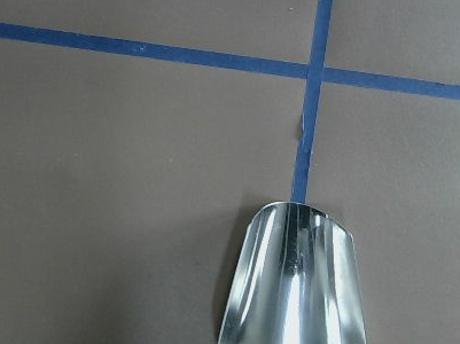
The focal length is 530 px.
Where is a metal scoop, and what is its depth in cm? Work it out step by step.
Location: (293, 320)
Opposite edges: (231, 292), (359, 292)
Size in pixels = 359 - 231 = 128 px
Physical size ≈ 8.5 cm
Distance = focal length × physical size / size in pixels = 530 × 8.5 / 128 = 35.2 cm
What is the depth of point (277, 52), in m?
0.36
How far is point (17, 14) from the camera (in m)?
0.35
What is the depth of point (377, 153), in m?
0.37
